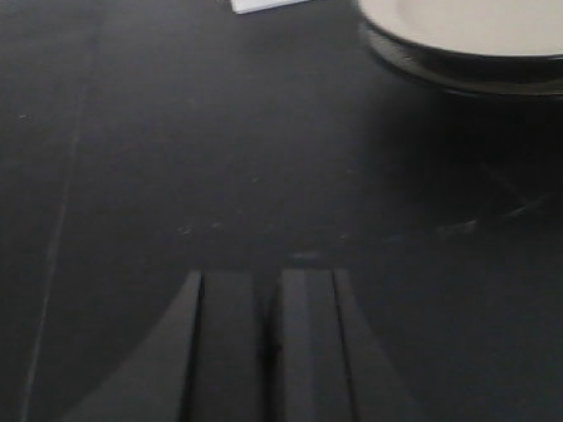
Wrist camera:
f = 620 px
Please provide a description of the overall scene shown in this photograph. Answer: The photograph shows a dark, nearly black surface marked with scuffs, specks and faint lines. A pale, rounded object with a dark band around its side is partly visible at the upper right, and the edge of a white object appears at the top. Two dark gripper fingers extend into view from the bottom edge.
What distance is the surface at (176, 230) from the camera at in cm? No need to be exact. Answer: 39 centimeters
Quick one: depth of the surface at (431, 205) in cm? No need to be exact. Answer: 38 centimeters
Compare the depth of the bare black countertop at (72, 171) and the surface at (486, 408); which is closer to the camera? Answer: the surface at (486, 408)
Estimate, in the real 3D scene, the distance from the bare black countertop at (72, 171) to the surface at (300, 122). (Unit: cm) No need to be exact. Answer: 17 centimeters
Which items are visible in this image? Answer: A scuffed dark surface, a pale rounded object with a dark band, part of a white object and two dark gripper fingers are visible.
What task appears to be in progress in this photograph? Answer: No specific task is evident.
